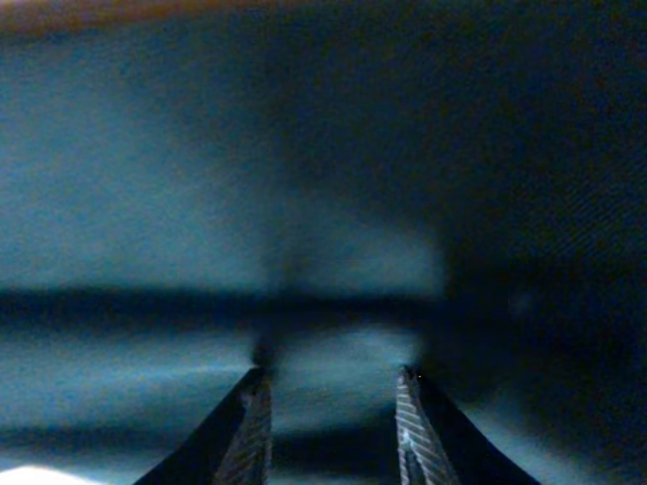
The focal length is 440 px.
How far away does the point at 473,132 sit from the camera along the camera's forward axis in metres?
0.07

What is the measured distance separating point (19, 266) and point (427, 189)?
91mm

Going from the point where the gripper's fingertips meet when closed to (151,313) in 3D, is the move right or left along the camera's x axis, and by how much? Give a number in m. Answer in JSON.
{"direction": "left", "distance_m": 0.041}

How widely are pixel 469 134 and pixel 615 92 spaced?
22mm

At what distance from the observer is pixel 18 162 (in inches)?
3.38

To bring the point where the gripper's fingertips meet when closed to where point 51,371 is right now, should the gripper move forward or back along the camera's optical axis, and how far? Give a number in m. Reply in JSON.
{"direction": "forward", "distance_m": 0.019}

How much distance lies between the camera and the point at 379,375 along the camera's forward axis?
0.10 meters

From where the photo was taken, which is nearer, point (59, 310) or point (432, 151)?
point (432, 151)

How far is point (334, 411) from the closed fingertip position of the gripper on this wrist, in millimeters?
16

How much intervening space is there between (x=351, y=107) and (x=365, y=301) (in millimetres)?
40

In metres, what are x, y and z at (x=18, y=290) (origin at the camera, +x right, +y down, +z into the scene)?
(-0.071, 0.011, 0.103)

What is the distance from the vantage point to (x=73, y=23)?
0.07 meters

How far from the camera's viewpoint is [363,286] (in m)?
0.09

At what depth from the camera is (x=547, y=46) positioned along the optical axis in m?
0.06

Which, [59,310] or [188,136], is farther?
[59,310]

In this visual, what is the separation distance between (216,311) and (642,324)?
0.09 metres

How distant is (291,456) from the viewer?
119mm

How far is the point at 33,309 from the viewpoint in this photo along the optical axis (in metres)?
0.10

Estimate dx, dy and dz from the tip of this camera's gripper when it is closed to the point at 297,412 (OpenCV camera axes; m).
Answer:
(-0.008, 0.009, 0.016)

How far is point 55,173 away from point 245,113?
0.04 m

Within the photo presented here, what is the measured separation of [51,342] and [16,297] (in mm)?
14

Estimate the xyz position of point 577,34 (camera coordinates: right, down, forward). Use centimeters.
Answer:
(3.7, -3.1, 6.3)

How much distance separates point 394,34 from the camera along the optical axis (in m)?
0.07

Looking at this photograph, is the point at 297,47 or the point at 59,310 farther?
the point at 59,310

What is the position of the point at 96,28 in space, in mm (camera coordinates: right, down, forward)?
(-37, -35, 71)
